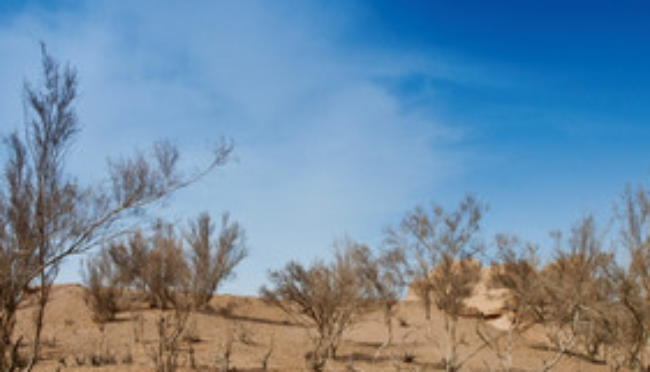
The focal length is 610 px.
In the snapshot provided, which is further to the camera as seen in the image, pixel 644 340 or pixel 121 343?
pixel 121 343

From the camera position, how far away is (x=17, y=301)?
27.6 ft

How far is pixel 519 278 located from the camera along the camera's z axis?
25.0 meters

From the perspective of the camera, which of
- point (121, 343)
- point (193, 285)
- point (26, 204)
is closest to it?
point (26, 204)

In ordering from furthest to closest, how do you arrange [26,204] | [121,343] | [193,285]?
1. [121,343]
2. [193,285]
3. [26,204]

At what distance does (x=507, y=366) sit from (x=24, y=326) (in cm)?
1799

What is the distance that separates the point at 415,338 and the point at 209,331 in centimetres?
983

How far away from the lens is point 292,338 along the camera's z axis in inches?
1010

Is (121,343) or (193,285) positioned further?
(121,343)

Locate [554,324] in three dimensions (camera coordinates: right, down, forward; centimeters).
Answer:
(714, 451, 2172)

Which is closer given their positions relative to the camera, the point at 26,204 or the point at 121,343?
the point at 26,204

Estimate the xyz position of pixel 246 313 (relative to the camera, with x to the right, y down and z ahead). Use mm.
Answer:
(-4835, 7356, 35319)

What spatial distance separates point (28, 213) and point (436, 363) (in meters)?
14.9

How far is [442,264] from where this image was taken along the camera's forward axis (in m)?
18.5

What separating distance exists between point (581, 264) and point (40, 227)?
51.1ft

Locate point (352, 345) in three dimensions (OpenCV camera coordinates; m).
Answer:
(0.81, 6.20, 24.57)

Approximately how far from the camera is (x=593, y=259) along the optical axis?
61.8 feet

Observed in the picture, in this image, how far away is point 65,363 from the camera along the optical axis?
599 inches

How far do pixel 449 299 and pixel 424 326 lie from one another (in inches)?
554

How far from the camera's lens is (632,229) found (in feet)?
51.7

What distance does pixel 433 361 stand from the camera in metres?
20.9

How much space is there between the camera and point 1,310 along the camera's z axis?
27.4 feet

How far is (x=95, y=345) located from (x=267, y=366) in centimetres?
575
